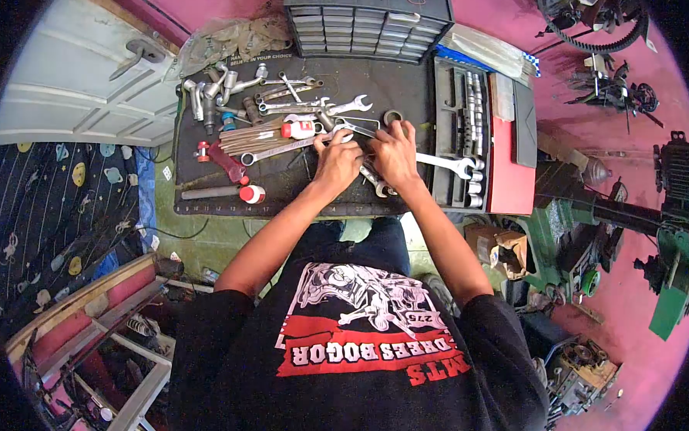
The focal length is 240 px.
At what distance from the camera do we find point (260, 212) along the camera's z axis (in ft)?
1.722

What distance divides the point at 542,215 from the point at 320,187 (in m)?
1.053

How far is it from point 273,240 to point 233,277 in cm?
9.0

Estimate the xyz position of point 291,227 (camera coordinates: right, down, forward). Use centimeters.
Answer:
(-9.2, 2.1, 40.8)

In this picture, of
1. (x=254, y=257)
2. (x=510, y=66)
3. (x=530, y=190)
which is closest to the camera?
(x=254, y=257)

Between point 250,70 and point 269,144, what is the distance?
0.202 m

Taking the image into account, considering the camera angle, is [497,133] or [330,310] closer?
[330,310]

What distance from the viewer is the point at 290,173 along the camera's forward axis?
52.5 centimetres

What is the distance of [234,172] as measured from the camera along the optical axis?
0.493 meters

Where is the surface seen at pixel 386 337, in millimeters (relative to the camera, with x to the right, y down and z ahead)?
(43, 124, 217)

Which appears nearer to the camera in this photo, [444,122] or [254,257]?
[254,257]

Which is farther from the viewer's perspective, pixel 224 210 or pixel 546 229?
pixel 546 229

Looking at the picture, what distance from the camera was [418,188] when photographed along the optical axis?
0.429 m

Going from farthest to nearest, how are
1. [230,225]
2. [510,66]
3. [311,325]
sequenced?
[230,225] → [510,66] → [311,325]

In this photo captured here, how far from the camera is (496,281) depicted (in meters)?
1.392

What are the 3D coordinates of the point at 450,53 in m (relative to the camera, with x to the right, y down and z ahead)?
(0.259, -0.400, 0.442)

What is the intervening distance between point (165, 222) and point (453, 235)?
1.635 m

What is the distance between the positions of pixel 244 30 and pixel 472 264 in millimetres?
715

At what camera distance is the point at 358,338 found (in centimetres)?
20.8

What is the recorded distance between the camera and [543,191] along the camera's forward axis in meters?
0.854

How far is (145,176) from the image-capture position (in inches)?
45.34

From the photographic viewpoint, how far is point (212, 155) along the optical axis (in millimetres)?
487

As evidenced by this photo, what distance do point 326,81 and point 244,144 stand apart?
0.776ft
